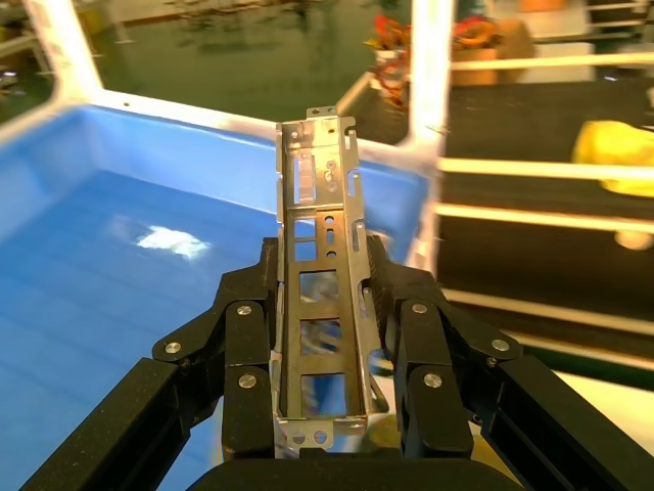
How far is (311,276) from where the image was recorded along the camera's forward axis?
16.1cm

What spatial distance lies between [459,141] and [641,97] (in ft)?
1.775

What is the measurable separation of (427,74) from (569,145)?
2.795 ft

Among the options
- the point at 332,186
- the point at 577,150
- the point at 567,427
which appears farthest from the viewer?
the point at 577,150

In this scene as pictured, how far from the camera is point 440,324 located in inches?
4.46

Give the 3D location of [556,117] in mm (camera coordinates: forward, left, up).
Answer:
(1314, -652, 366)

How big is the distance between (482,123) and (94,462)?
143.5cm

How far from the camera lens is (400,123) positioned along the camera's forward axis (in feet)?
4.688

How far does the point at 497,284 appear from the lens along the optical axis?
136.6 cm

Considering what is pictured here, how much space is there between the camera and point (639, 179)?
93.1cm

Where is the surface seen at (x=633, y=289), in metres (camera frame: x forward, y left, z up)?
(1.325, -0.873, -0.128)

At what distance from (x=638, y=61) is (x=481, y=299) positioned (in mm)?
924

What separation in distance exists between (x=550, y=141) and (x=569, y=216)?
0.983 feet

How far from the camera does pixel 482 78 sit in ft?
5.409

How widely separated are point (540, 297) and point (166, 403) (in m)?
1.390

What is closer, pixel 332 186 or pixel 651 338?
pixel 332 186

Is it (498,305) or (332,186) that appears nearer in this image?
(332,186)

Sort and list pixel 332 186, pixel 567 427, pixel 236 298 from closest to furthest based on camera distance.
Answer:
1. pixel 567 427
2. pixel 236 298
3. pixel 332 186

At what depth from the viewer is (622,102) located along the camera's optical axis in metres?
1.304

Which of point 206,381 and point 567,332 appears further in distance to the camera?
point 567,332

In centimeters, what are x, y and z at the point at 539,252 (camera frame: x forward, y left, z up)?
(147.5, -67.8, -2.2)

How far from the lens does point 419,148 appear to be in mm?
505

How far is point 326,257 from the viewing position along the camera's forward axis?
0.161 metres
